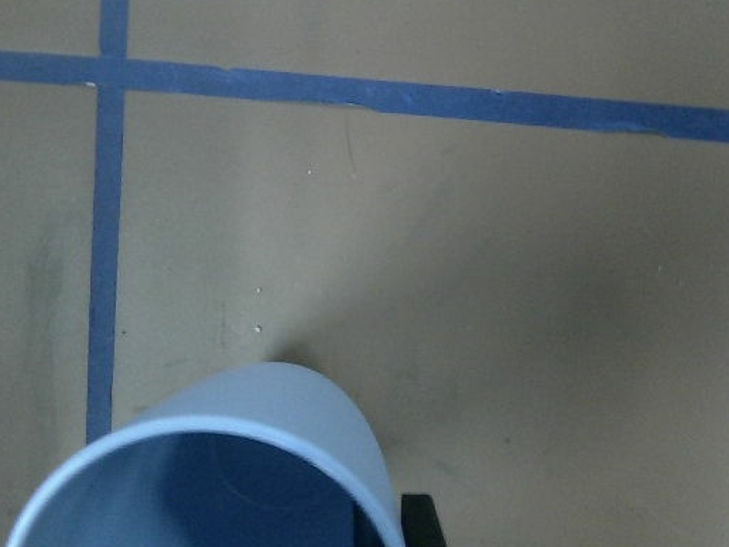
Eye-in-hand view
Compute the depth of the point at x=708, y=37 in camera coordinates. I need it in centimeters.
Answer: It's 20.3 centimeters away.
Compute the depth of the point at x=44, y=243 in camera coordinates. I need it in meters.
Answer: I'd estimate 0.234 meters.
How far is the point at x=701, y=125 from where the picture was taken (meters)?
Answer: The camera is 0.207 meters from the point at x=701, y=125.
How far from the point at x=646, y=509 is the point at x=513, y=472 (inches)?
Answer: They're about 1.8 inches apart.
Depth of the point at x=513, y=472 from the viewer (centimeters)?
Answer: 22.7 centimeters from the camera.
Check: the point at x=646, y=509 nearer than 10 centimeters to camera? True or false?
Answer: false
